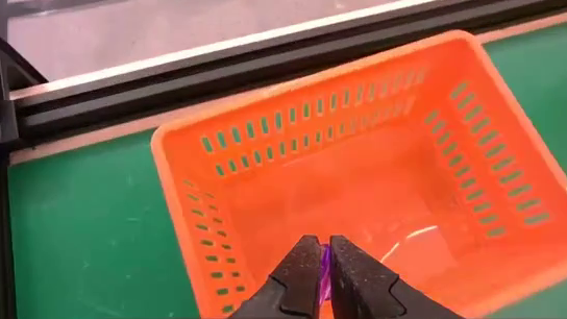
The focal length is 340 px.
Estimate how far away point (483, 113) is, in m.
0.157
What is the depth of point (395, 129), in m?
0.200
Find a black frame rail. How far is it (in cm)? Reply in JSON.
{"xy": [4, 124], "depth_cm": 18.4}
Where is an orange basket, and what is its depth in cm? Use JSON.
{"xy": [385, 151], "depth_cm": 19.6}
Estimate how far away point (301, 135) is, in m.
0.179
